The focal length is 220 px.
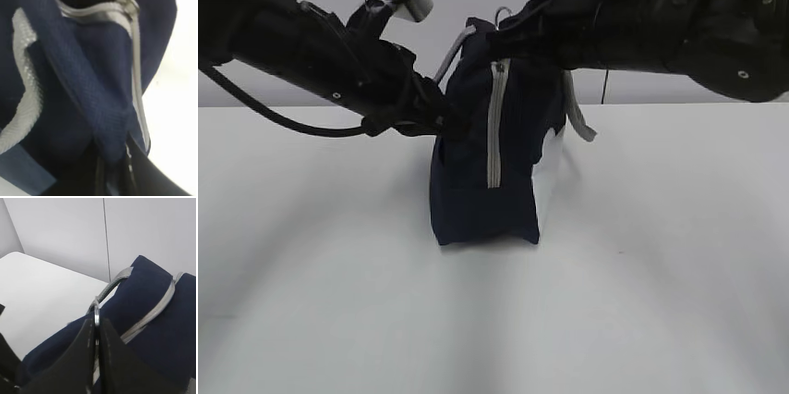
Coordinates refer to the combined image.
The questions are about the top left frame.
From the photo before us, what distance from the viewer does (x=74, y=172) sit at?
0.261 feet

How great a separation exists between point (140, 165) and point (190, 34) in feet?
1.355

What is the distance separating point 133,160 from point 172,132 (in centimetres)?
28.5

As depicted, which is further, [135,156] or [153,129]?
[153,129]

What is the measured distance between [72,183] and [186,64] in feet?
1.261

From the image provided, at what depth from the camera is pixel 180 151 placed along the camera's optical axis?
13.34 inches

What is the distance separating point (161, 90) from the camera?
37.4 centimetres

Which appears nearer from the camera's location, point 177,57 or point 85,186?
point 85,186

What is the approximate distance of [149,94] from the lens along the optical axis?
14.44 inches

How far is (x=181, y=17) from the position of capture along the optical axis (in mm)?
434

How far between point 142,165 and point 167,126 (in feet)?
0.939

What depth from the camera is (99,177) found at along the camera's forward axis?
7.6 centimetres

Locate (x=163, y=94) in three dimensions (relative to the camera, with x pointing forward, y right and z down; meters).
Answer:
(0.372, 0.114, -0.006)

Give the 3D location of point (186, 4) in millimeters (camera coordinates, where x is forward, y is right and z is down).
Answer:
(449, 189, -199)

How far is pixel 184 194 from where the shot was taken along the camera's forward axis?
0.063m

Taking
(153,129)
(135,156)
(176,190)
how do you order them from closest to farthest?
(176,190), (135,156), (153,129)

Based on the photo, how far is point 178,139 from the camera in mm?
345

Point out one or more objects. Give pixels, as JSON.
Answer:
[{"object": "bag", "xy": [23, 108]}]
